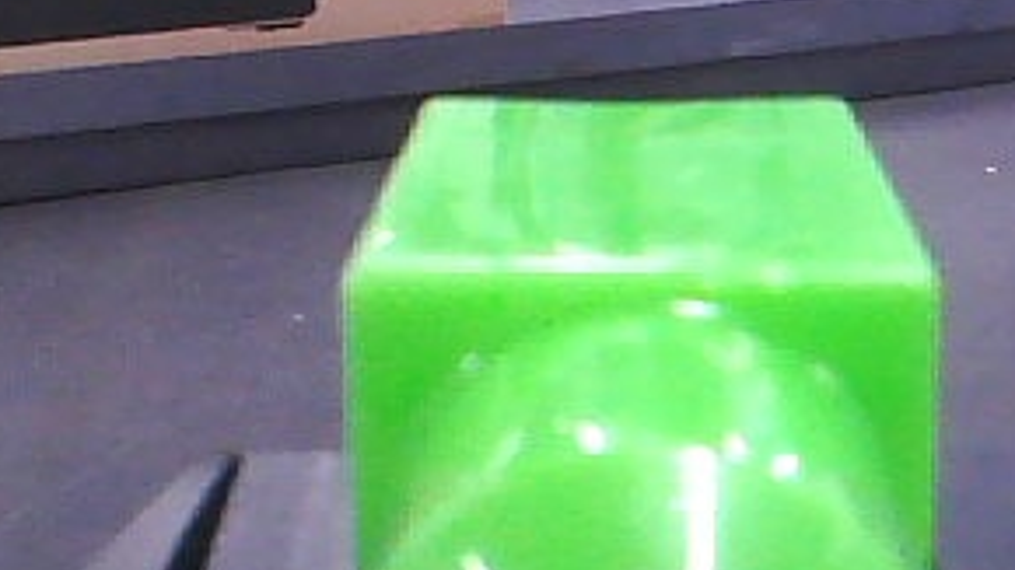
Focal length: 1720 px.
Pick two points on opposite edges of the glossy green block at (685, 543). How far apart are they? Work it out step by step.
Actual span ≈ 2.8 cm
Edge pixels: (362, 543), (932, 543)
Span in the image = 932 − 362 = 570 px
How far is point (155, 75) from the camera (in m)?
0.92
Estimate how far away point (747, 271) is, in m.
0.09
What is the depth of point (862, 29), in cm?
102.4
